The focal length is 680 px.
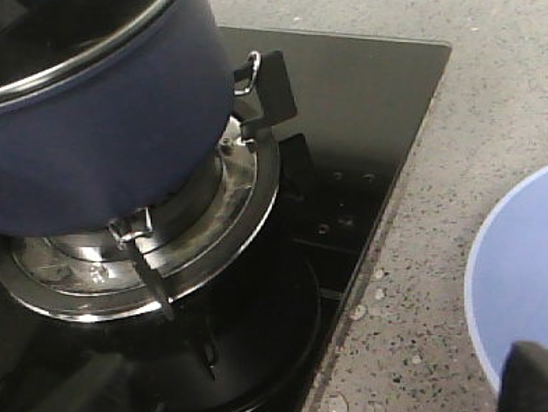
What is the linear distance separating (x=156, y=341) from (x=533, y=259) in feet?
0.609

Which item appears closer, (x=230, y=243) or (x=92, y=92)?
(x=92, y=92)

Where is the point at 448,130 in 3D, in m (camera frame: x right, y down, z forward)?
(0.104, -0.045, 0.402)

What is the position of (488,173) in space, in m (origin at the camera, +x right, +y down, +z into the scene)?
(0.119, -0.018, 0.372)

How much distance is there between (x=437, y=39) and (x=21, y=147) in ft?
0.965

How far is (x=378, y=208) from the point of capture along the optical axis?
1.212ft

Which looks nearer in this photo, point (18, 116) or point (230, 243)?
point (18, 116)

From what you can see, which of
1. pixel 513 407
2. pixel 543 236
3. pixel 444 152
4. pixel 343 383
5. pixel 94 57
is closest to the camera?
pixel 513 407

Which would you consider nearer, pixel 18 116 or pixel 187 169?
pixel 18 116

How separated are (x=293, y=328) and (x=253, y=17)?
0.288 meters

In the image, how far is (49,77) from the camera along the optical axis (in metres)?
0.257

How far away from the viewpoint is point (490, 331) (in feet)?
0.838

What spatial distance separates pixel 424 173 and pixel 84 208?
187 mm

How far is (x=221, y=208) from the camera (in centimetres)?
38.5

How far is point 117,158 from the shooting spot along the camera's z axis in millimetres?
295

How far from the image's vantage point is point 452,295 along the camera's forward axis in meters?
0.329

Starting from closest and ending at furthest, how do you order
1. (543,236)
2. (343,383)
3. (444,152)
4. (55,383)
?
1. (543,236)
2. (343,383)
3. (55,383)
4. (444,152)

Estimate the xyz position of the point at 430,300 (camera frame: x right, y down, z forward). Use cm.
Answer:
(7.7, 4.7, 33.0)

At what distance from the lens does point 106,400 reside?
0.338 feet

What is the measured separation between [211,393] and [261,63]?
0.178m

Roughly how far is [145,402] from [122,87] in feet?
0.485

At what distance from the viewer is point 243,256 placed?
370 mm

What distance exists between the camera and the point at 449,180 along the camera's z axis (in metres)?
0.377
